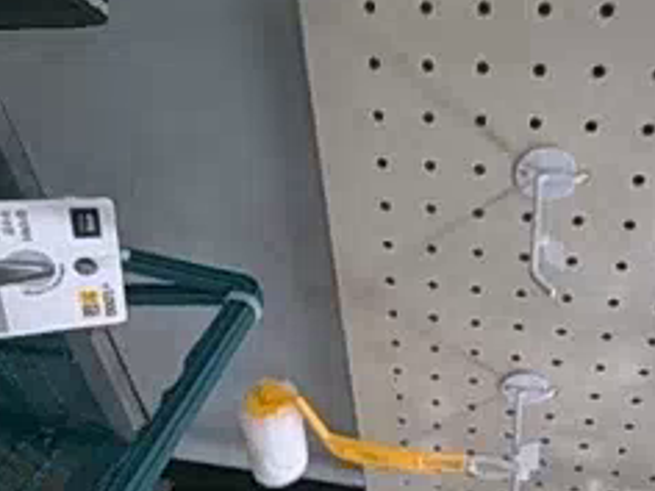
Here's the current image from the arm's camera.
From where this photo was taken, how far away is the spot at x=417, y=300 (inches)? No need to be exact. Answer: 16 inches
Let me know the depth of the spot at x=209, y=140. (in inches) No need to be exact. Answer: 17 inches
For the log: distance between the spot at x=542, y=117 and the spot at x=209, y=140 (inches)? No need to be exact. Answer: 9 inches
How far from the camera would you say the spot at x=176, y=45 is (inches)? No need to be exact. Answer: 16 inches
Looking at this photo, what's the depth of the spot at x=176, y=145 (inches)? No need to be exact. Answer: 18 inches
how far away is the spot at x=503, y=34 from the camera in this shot
(in inches) No need to be exact. Answer: 12 inches
What's the depth of the spot at x=542, y=117 in this frame (inches)? No need to be exact. Answer: 12 inches
